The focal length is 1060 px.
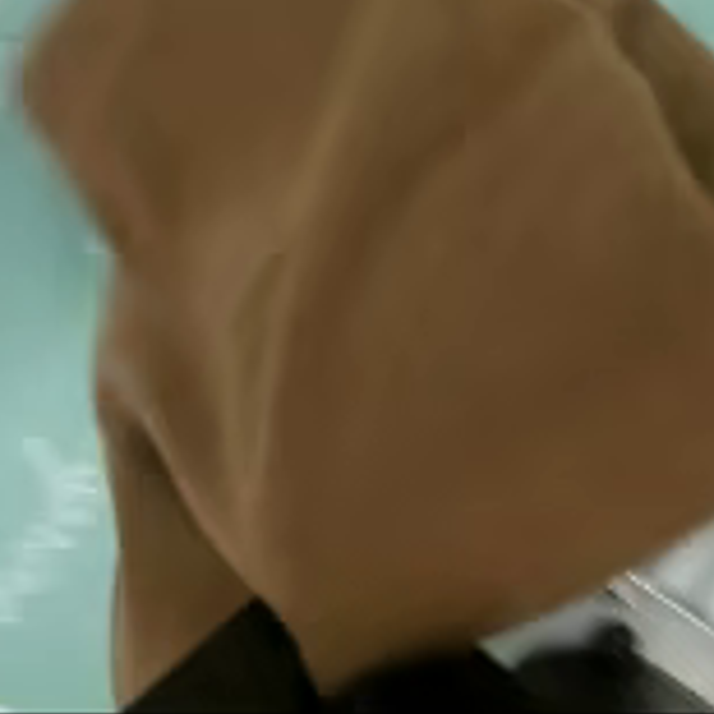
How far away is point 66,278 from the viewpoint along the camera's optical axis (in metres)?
0.44

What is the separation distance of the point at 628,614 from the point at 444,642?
324 mm

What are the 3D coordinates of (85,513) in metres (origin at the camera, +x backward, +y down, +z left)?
(-0.474, 0.071, 0.123)

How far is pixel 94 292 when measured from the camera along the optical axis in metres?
0.44

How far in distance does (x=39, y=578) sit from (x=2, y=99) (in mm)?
219

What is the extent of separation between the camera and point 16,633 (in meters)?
0.50

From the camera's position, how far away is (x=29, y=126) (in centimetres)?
41.6

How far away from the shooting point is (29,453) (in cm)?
47.0

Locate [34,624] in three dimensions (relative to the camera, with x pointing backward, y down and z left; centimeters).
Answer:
(-49.9, 12.8, 15.5)

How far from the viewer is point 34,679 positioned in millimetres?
510

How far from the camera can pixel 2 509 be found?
483mm

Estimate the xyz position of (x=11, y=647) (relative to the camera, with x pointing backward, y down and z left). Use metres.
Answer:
(-0.506, 0.141, 0.168)

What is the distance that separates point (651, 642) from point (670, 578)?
3.2 cm

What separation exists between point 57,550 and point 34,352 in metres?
0.10

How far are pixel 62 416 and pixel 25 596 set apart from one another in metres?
0.10

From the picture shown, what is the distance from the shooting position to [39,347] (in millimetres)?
454

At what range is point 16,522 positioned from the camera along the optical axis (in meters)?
0.48

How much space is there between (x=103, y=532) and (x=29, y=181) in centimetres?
16.0
